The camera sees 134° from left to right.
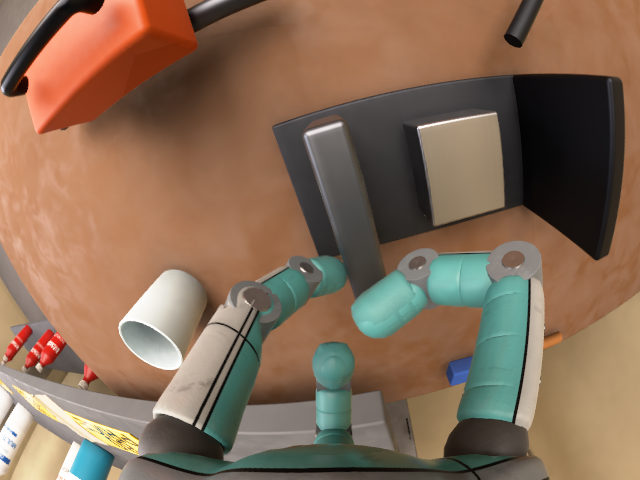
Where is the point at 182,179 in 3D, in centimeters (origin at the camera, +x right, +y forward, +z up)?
(-9.8, 17.6, 4.3)

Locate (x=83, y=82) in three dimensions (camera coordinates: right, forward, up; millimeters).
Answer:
(-101, 71, 67)

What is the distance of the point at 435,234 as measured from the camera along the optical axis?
192 mm

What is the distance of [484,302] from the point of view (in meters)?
0.065

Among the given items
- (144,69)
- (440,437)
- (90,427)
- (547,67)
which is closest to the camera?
(144,69)

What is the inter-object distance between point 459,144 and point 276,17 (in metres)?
0.131

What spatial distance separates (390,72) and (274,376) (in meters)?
0.305

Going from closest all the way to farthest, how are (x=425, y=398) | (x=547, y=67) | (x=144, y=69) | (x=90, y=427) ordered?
(x=144, y=69), (x=547, y=67), (x=90, y=427), (x=425, y=398)

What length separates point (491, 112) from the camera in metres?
0.118

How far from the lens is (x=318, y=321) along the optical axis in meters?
0.234

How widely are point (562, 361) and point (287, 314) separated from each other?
0.881 meters

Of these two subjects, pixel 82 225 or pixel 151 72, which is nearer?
pixel 151 72

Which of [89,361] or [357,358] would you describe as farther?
[89,361]

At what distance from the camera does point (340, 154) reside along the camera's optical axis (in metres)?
0.099

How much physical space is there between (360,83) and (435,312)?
198 mm

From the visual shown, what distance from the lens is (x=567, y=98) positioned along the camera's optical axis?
0.088 metres

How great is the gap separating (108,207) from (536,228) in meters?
0.372

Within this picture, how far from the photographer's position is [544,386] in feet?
1.963

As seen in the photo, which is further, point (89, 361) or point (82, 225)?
point (89, 361)

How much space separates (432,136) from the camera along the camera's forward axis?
126 mm

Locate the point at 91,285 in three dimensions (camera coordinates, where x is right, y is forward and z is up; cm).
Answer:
(-25.8, 23.0, -5.1)

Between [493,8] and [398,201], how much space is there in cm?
16.0

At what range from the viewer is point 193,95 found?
14.8 centimetres
